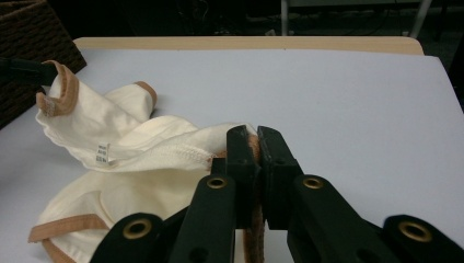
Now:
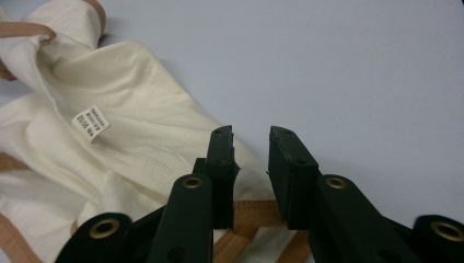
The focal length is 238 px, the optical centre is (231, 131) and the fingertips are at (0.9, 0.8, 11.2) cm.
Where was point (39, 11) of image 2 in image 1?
[110, 95]
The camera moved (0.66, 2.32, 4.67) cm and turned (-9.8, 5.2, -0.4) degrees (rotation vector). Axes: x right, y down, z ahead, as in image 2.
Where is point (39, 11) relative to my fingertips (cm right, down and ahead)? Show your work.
Same point in image 1: (110, 95)
Lens distortion: small
Without the rotation = (110, 95) rotated by (9.8, -5.2, 0.4) degrees = (76, 48)
Parallax in x = 76 − 39 = 37 px
Pixels from centre = 76 − 231 = -155 px
Depth = (focal length × move right − pixels from centre × move ahead) ÷ parallax = (238 × 0.66 − (-155) × 4.67) ÷ 37 = (157.08 − (-723.85)) ÷ 37 = 880.93 ÷ 37 = 23.8 cm
Right of the camera = (x − centre x) × depth ÷ focal length = (39 − 231) × 23.8 ÷ 238 = -19.2 cm
Down from the camera = (y − centre y) × depth ÷ focal length = (11 − 131) × 23.8 ÷ 238 = -12.0 cm
From the fingertips = (right, down, depth) − fingertips = (-19.2, -12.0, 23.8) − (0.9, 0.8, 11.2) = (-20.1, -12.8, 12.6) cm
Between the fingers? no
